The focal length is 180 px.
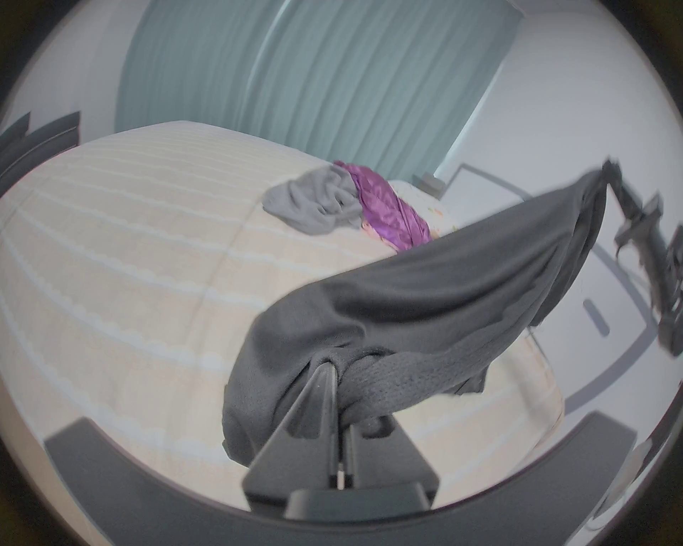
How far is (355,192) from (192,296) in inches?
14.81

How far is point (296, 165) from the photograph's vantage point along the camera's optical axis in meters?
0.709

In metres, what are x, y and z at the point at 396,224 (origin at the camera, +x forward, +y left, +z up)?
(0.469, -0.147, 0.127)

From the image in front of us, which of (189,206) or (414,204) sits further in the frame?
(414,204)

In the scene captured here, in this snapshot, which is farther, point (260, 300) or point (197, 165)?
point (197, 165)

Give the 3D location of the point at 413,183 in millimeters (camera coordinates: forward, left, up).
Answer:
(1538, -666, 829)

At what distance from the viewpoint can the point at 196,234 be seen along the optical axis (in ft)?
0.747

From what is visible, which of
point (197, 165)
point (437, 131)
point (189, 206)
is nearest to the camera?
point (189, 206)

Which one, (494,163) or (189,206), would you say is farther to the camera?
(494,163)

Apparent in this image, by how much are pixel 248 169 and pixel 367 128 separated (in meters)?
1.190

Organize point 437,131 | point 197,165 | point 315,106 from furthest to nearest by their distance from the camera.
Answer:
point 437,131, point 315,106, point 197,165

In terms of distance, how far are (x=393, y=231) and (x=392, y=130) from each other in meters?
1.292

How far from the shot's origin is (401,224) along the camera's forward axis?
468mm

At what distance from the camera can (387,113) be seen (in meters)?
1.117

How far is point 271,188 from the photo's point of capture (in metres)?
0.360

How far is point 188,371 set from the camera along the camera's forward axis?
12.1 centimetres

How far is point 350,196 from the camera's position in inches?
15.45

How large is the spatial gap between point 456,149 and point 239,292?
5.888ft

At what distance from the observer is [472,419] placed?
192 mm

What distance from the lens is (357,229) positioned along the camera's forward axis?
0.460m

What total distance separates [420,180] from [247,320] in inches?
67.00

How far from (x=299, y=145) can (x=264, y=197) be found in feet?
4.165

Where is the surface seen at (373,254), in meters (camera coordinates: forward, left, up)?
(0.404, -0.072, 0.041)
